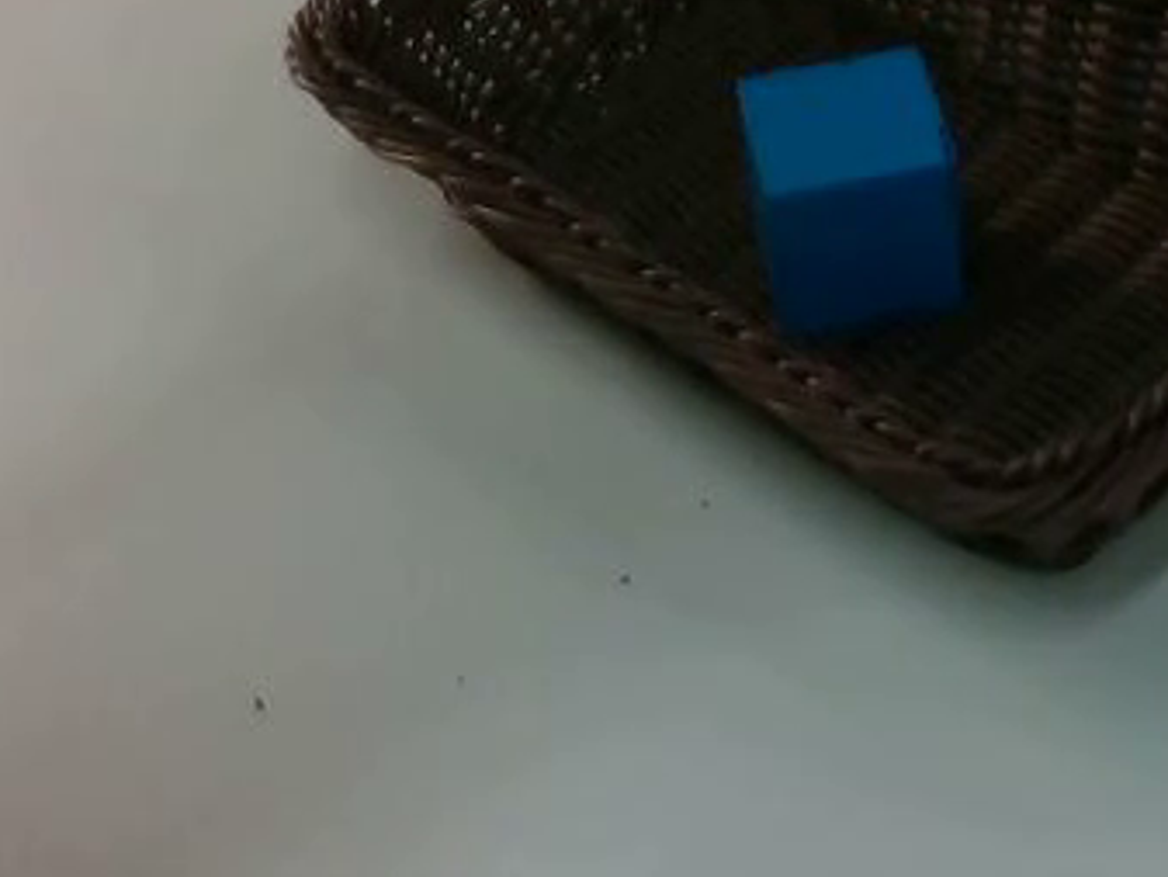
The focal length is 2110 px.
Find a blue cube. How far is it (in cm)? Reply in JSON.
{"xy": [850, 147], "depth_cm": 53.5}
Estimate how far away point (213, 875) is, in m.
0.47
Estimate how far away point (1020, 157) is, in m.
0.61
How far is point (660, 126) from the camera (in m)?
0.63
